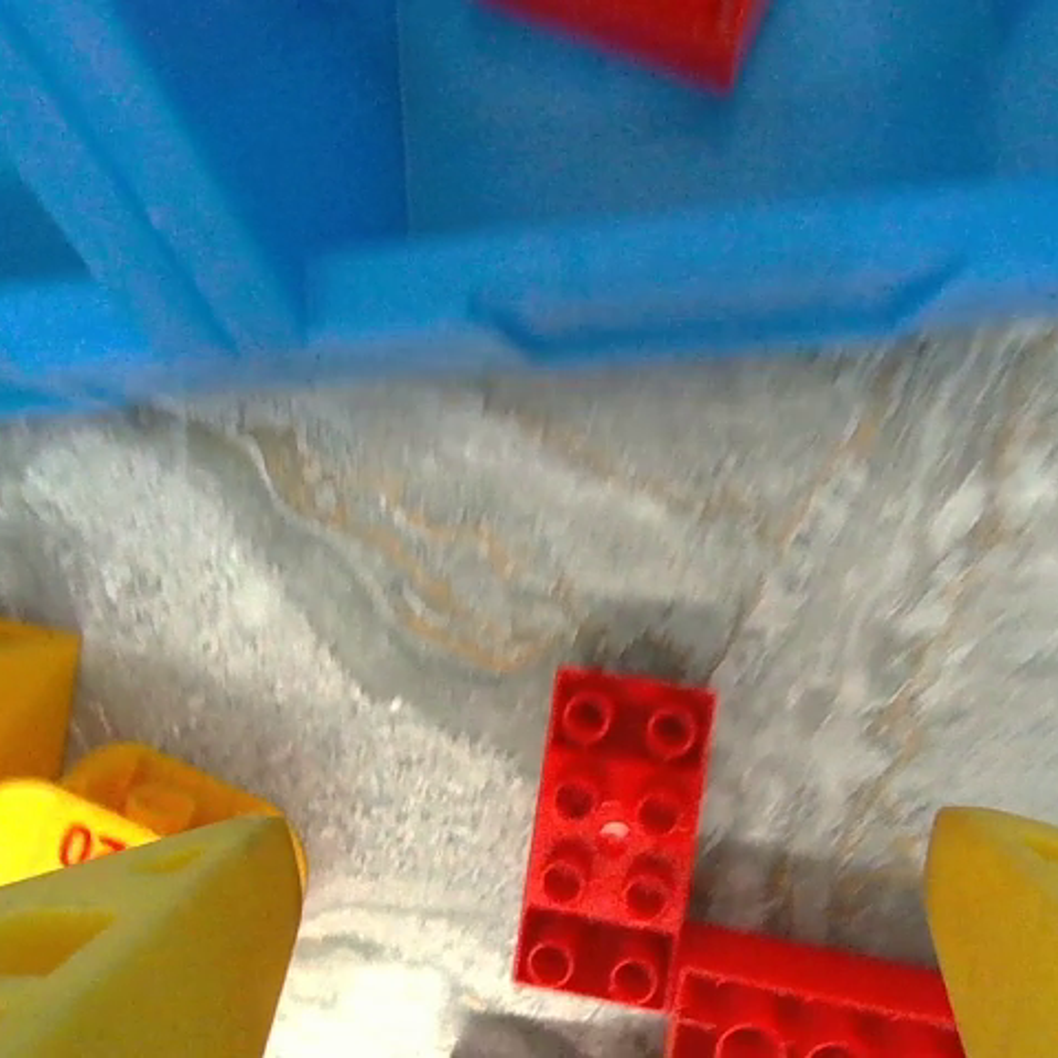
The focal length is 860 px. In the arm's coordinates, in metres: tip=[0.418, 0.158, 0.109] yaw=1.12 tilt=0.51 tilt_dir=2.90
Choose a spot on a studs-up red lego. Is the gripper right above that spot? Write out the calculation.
Studs-up red lego: pixel (629, 737)
Going straight down, the gripper lands at: (655, 736)
Error right in the picture ~ -0.005 m
Error up in the picture ~ 0.000 m
Picture right, in the arm's axes = (cos(yaw), sin(yaw)) = (cos(1.12), sin(1.12)) = (0.436, 0.900)
Picture up, in the arm's axes = (-sin(yaw), cos(yaw)) = (-0.900, 0.436)
Move = error right * picture right + error up * picture up = -0.005 * (0.436, 0.900) + 0.000 * (-0.900, 0.436) = (-0.002, -0.005) m
New position = tip + move = (0.418, 0.158) + (-0.002, -0.005) = (0.416, 0.153) m
Length of the move = sqrt((-0.002)**2 + (-0.005)**2) = 0.005 m
Lined up (within 0.02 m)? 0.005 < 0.02, so yes
